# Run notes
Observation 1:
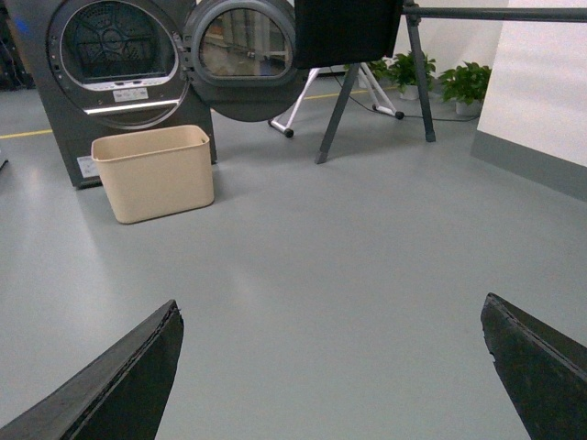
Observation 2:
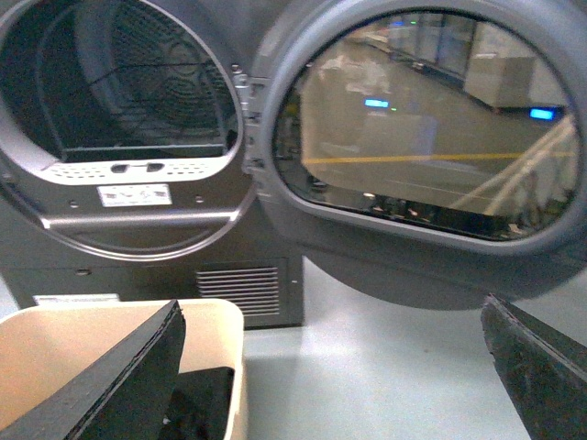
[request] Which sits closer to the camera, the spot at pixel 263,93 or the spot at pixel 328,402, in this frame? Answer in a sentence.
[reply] Between the spot at pixel 263,93 and the spot at pixel 328,402, the one closer to the camera is the spot at pixel 263,93.
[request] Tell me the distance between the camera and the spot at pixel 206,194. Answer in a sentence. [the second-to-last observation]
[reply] Judging by eye, the spot at pixel 206,194 is 1317 mm from the camera.
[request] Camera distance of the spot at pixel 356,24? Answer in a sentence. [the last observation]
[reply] Judging by eye, the spot at pixel 356,24 is 393 mm from the camera.
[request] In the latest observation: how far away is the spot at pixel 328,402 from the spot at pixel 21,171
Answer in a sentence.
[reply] The vector from the spot at pixel 21,171 to the spot at pixel 328,402 has a length of 673 mm.
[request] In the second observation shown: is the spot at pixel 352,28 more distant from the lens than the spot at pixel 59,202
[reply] no
